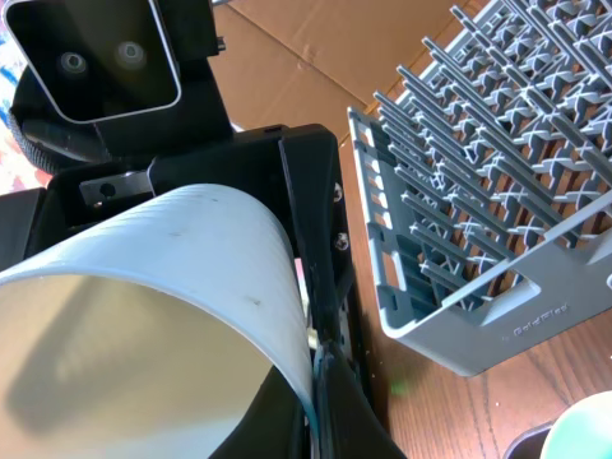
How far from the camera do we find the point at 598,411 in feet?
0.868

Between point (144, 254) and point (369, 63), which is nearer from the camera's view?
point (144, 254)

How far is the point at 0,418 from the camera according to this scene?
0.096 metres

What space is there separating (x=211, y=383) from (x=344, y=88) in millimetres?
783

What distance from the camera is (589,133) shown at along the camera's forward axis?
1.297 ft

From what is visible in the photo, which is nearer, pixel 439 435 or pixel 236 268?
pixel 236 268

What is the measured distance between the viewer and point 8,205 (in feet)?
0.459

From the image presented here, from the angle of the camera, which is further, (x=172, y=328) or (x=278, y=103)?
(x=278, y=103)

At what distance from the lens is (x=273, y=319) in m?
0.080

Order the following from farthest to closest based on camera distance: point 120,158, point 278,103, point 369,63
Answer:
point 278,103 > point 369,63 > point 120,158

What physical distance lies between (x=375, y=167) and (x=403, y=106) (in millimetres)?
126

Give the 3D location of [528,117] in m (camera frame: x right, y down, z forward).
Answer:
(0.259, -0.130, 0.478)

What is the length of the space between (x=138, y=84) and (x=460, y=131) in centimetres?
51.6

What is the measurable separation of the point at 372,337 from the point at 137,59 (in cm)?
48.3

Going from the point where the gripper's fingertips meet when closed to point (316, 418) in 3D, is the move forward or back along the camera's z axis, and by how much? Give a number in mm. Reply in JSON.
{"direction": "back", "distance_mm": 21}

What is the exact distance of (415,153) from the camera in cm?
60.8

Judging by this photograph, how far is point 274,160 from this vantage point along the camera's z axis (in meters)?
0.158

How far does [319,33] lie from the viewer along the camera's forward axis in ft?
2.511

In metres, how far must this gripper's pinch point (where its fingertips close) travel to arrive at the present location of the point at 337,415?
0.028

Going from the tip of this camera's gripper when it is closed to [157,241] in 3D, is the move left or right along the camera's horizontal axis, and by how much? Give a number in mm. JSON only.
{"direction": "left", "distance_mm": 29}

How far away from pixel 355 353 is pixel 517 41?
461 mm

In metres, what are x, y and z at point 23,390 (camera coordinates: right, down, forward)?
(-0.070, 0.040, 0.102)

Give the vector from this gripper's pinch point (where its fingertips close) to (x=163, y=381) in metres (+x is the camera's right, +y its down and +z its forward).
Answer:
(-0.043, 0.012, 0.030)

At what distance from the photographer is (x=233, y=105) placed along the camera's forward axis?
0.886 m

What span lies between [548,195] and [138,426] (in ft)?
1.334

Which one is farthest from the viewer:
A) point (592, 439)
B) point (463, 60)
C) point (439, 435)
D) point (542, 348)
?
point (463, 60)

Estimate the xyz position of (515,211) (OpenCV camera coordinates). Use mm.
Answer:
(221, -20, 434)
